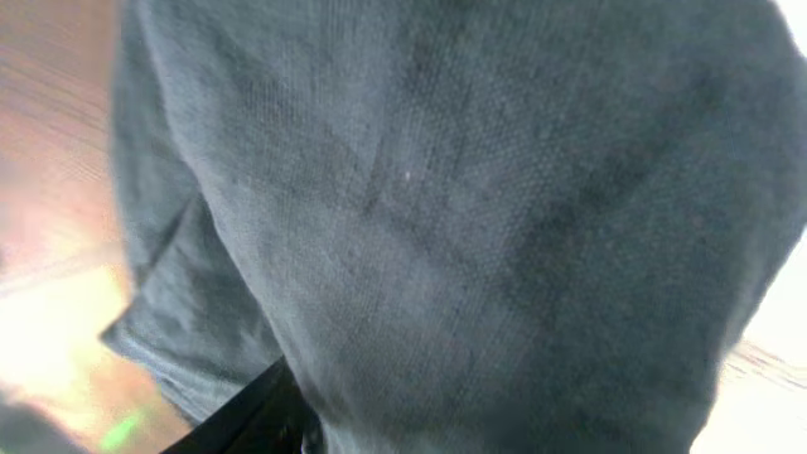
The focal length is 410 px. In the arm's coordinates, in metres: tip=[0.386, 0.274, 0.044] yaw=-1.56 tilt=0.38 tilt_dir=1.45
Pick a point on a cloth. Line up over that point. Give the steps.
Cloth: pixel (479, 189)
Spot straight below the gripper: (410, 355)
Gap right in the image ≈ 0.009 m
Gap up in the image ≈ 0.037 m
Image right, in the arm's axes = (cos(yaw), sin(yaw)) = (cos(-1.56), sin(-1.56)) = (0.011, -1.000)
Image up, in the arm's axes = (-sin(yaw), cos(yaw)) = (1.000, 0.011)
Move = gap right × image right + gap up × image up = 0.009 × (0.011, -1.000) + 0.037 × (1.000, 0.011) = (0.037, -0.009) m
Goal = tip + move = (0.386, 0.274) + (0.037, -0.009) = (0.423, 0.265) m
Distance to move = √(0.037² + (-0.009)²) = 0.038 m
Already lined up (within 0.02 m)? 0.038 ≥ 0.02, so no
